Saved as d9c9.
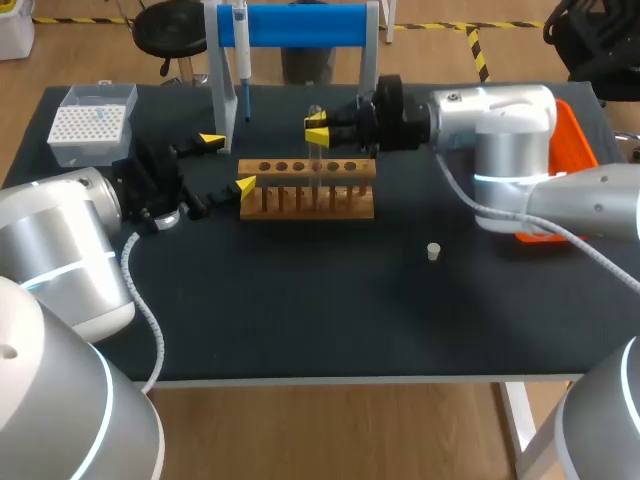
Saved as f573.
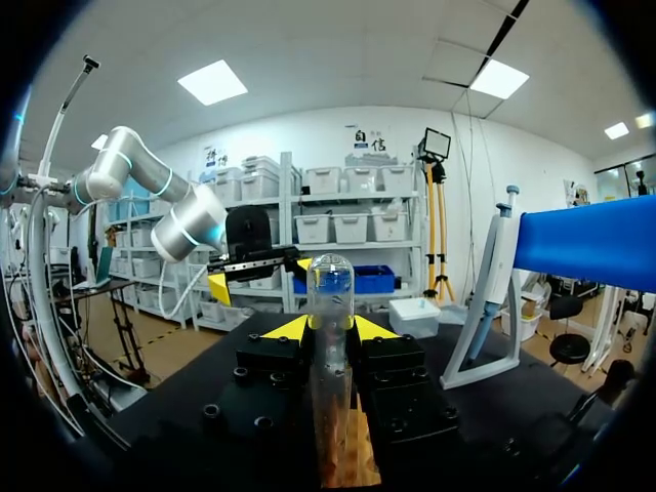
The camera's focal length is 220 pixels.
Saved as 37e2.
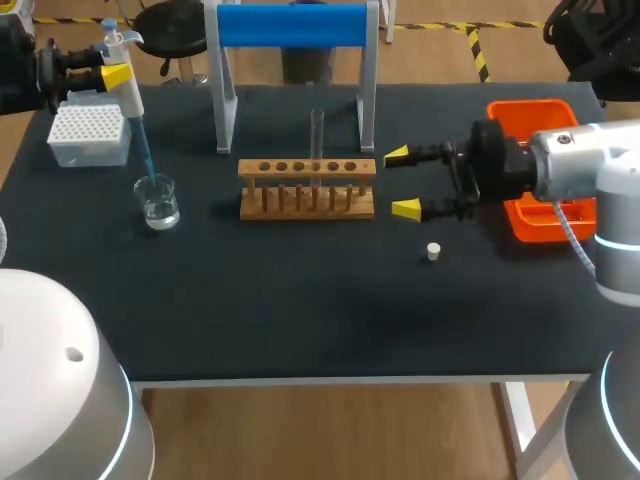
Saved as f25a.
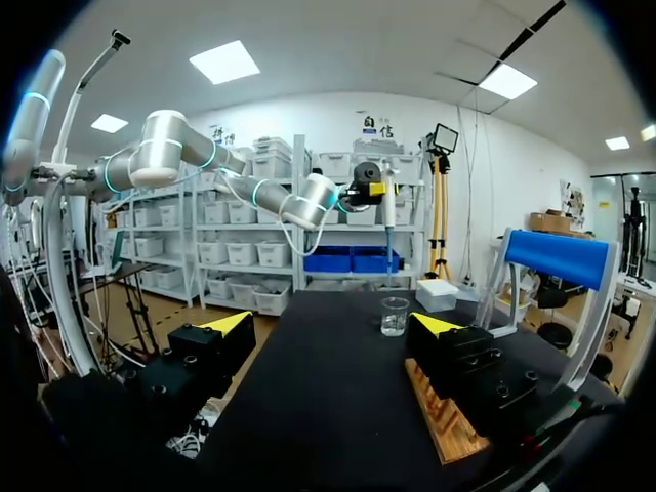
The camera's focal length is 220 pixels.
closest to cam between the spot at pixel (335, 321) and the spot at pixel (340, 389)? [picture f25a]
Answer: The spot at pixel (340, 389)
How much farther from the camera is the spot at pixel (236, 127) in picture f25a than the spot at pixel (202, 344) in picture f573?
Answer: 0.71 m
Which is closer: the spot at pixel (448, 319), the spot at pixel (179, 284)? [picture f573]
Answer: The spot at pixel (448, 319)
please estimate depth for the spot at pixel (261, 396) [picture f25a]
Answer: 0.27 m
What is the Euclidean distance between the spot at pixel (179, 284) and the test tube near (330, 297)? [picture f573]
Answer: 2.85 m
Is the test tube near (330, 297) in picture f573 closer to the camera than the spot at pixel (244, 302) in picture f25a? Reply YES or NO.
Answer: YES
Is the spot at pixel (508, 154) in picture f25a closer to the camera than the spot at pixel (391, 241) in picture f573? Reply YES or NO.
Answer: NO
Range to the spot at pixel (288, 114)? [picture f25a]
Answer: 2.33 m
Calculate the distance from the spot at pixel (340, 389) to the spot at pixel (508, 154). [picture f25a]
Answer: 3.56 m
